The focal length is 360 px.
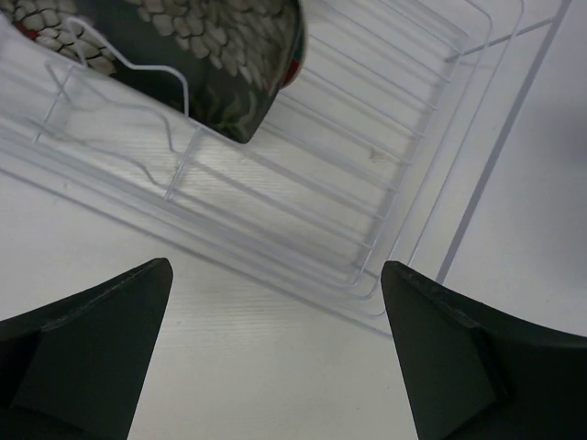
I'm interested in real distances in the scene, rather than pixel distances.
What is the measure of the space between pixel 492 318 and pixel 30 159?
0.357 m

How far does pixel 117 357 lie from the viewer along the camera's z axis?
10.5 centimetres

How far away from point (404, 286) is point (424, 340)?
2.1 centimetres

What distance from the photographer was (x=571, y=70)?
0.395 m

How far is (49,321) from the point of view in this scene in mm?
82

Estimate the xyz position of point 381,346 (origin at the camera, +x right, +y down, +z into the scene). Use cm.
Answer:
(9.6, 12.7, 37.8)

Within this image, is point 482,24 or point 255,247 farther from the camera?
point 482,24

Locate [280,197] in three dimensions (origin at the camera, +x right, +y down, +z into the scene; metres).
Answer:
(-0.009, -0.027, 0.346)

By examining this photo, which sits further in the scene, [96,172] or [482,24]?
[482,24]

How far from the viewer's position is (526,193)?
39.7cm

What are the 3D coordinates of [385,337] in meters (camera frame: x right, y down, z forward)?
(0.101, 0.119, 0.379)

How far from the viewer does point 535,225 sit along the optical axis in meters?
0.402

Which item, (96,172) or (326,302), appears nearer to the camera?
(96,172)

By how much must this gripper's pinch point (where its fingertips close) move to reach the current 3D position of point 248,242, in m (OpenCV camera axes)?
(-0.035, -0.001, 0.194)

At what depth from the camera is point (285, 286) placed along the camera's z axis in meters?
0.354

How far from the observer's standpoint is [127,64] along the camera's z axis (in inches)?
9.95

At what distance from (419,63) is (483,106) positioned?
0.283ft

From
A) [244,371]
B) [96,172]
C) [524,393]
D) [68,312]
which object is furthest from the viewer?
[244,371]

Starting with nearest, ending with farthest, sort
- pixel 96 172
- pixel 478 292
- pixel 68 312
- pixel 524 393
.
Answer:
1. pixel 524 393
2. pixel 68 312
3. pixel 96 172
4. pixel 478 292

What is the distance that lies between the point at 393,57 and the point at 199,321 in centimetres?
32.2

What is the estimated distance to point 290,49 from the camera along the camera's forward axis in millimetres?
166

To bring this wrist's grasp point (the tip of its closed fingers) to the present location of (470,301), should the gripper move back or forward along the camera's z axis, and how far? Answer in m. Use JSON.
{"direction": "back", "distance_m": 0.051}

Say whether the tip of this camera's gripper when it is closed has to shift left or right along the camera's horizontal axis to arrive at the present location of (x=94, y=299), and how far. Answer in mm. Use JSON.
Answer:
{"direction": "left", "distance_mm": 48}

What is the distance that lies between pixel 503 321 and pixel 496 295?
37.0 centimetres

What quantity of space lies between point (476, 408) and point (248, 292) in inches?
11.18

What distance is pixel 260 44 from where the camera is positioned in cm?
18.6

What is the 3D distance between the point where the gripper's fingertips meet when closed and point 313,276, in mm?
213
